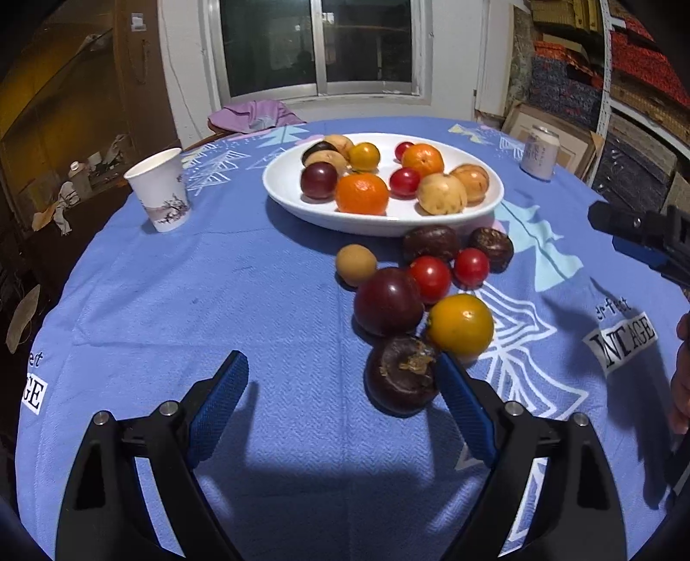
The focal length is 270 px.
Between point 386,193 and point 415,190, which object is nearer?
point 386,193

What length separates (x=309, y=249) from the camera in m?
0.215

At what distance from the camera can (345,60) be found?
104.6 cm

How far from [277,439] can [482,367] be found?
0.395 ft

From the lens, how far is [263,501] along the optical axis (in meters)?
0.090

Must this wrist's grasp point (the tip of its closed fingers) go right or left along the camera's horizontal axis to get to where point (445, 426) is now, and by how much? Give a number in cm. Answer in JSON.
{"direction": "right", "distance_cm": 5.3}

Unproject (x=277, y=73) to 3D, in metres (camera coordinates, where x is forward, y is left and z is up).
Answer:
(1.070, 0.343, 1.139)

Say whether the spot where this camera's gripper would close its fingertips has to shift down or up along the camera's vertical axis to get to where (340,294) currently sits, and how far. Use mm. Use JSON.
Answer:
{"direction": "up", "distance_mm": 28}

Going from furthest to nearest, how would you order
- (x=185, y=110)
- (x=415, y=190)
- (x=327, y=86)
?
(x=327, y=86)
(x=185, y=110)
(x=415, y=190)

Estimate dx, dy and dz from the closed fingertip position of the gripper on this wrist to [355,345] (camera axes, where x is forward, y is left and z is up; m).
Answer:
(0.022, -0.009, -0.001)

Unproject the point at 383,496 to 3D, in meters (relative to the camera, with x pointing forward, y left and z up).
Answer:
(0.092, -0.019, -0.097)

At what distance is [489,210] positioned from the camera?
0.184 m

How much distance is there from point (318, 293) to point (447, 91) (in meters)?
1.536

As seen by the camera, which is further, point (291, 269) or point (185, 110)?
point (185, 110)

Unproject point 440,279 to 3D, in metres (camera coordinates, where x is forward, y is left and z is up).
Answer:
(0.155, -0.061, 0.003)

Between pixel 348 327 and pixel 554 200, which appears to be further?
pixel 554 200

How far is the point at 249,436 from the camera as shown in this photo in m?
0.114

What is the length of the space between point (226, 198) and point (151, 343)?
0.681 feet

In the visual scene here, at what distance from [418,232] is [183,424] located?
16.6 cm

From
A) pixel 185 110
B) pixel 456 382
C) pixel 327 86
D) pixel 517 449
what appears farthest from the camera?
pixel 327 86

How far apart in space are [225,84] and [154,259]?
4.610 ft

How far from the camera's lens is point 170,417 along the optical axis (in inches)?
2.41

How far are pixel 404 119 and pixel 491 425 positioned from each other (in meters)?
0.656

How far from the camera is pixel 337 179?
239 mm

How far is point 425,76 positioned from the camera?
1.076 meters

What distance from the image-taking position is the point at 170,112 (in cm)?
93.3

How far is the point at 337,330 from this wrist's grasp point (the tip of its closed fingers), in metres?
0.031
